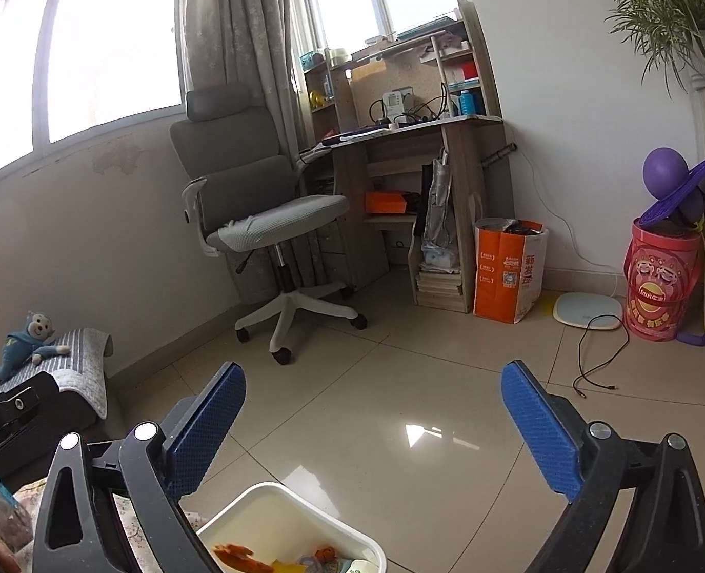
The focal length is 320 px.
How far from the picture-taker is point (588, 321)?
0.852 m

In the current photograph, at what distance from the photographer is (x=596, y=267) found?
3.117 ft

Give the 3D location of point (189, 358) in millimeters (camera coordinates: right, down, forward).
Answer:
(-733, 324, 1262)

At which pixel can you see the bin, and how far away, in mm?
(291,512), 355 mm

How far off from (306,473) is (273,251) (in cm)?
106.0

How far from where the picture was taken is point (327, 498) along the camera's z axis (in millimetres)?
579

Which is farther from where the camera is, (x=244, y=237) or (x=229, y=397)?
(x=244, y=237)

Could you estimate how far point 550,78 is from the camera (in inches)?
30.28

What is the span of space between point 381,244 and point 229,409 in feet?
5.210

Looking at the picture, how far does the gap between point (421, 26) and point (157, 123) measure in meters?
1.194

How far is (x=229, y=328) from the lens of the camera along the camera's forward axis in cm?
146.0

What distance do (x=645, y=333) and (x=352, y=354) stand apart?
1.011 meters

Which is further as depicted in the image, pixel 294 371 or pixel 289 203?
pixel 289 203

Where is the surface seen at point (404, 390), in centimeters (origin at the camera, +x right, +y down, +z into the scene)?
(14.4, 29.4, 85.4)

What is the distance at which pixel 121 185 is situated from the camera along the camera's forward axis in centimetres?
101.1

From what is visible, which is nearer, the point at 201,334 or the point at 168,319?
the point at 168,319

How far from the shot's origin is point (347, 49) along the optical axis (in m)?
1.296

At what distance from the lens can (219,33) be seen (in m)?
1.033
